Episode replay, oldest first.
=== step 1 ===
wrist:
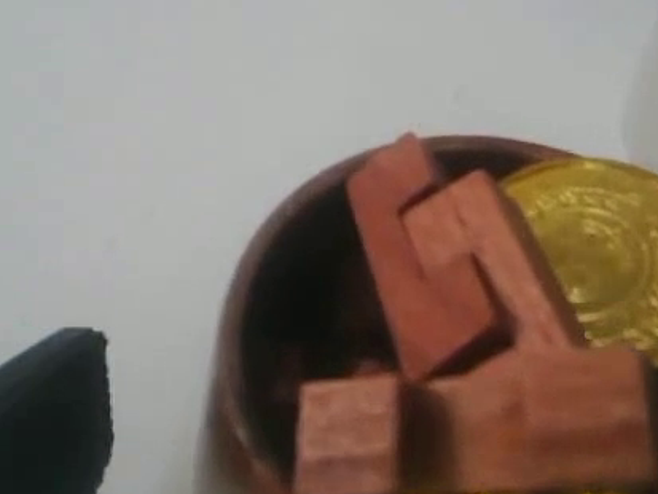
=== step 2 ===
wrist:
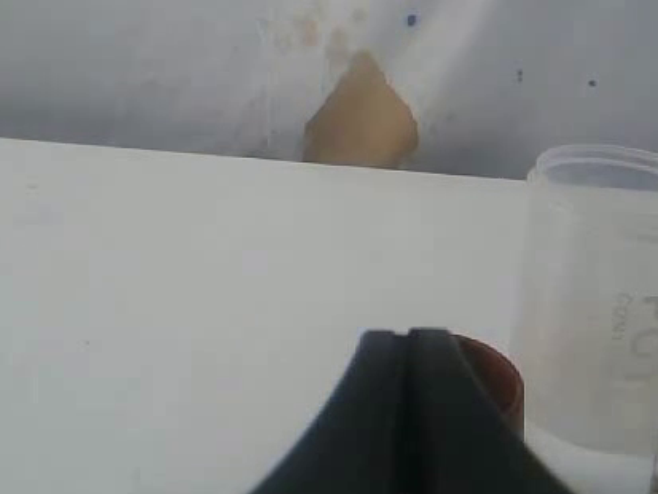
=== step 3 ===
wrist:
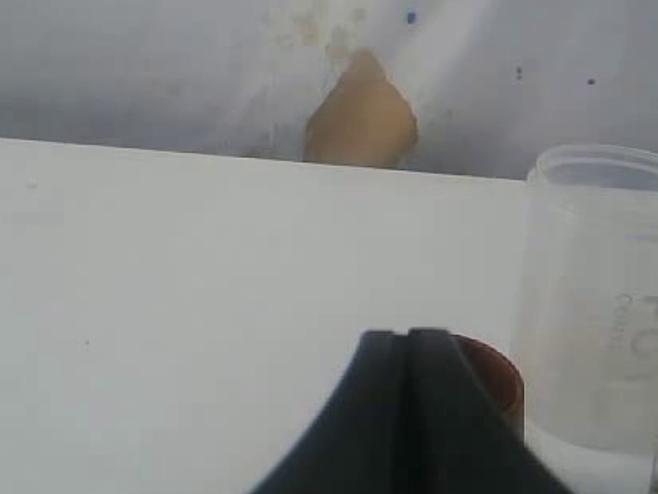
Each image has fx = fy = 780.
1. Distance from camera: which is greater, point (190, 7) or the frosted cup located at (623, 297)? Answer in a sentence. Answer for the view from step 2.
Out of point (190, 7) and the frosted cup located at (623, 297), the one further from the camera is point (190, 7).
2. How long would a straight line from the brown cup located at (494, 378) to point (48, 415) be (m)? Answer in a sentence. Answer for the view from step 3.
From the brown cup located at (494, 378) to point (48, 415) it is 0.239 m.
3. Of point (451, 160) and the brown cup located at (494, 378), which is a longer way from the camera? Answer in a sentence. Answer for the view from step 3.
Of the two, point (451, 160) and the brown cup located at (494, 378), the farther is point (451, 160).
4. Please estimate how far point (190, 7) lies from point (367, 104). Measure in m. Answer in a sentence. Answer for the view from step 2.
distance from point (190, 7) to point (367, 104) is roughly 0.197 m
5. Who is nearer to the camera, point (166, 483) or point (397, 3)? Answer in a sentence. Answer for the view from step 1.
Looking at point (166, 483) and point (397, 3), what sits nearer the lens is point (166, 483).
